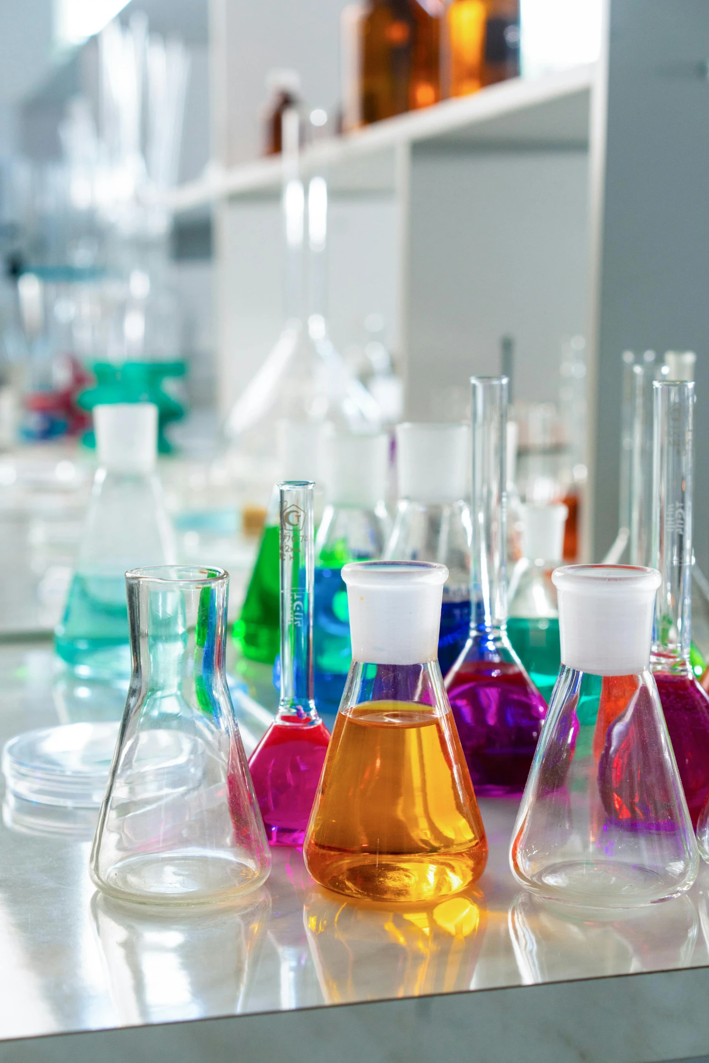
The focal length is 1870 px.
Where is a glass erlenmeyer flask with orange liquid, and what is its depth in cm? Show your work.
Pixel: (396, 752)
Edge pixels: (392, 561), (396, 899)
Apparent size = sqrt((396 - 392)**2 + (899 - 561)**2) = 338 px
Real size ~ 12.5 cm
Distance from the camera = focal length * real size / apparent size = 1870 * 12.5 / 338 = 69.2 cm
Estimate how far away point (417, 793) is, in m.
0.69
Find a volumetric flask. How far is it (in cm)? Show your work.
Pixel: (297, 704)
Edge pixels: (287, 844), (300, 481)
Apparent size = sqrt((300 - 287)**2 + (844 - 481)**2) = 363 px
Real size ~ 14.6 cm
Distance from the camera = focal length * real size / apparent size = 1870 * 14.6 / 363 = 75.2 cm
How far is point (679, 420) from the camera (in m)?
0.75
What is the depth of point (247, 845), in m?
0.71
